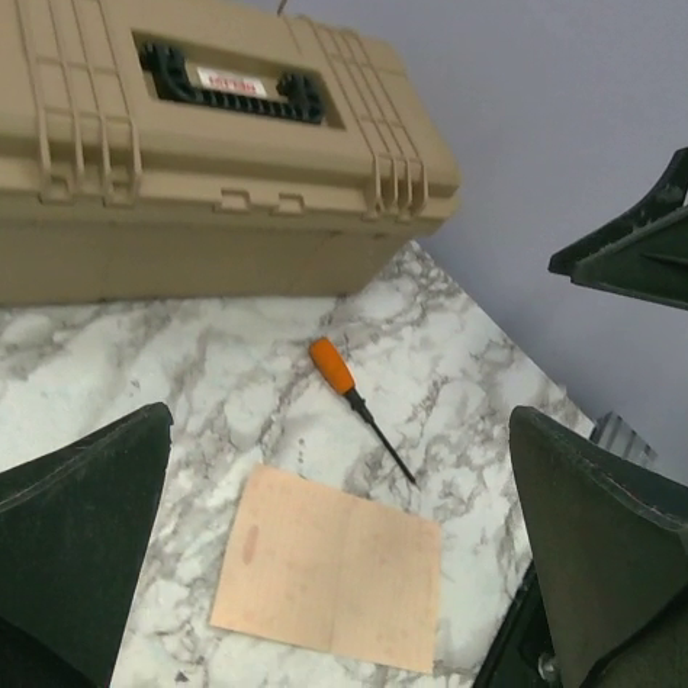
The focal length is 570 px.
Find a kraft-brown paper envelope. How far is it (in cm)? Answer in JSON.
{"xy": [328, 571], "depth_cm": 52.0}
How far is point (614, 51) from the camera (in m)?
0.609
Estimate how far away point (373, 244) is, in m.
0.601
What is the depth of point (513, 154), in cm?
72.8
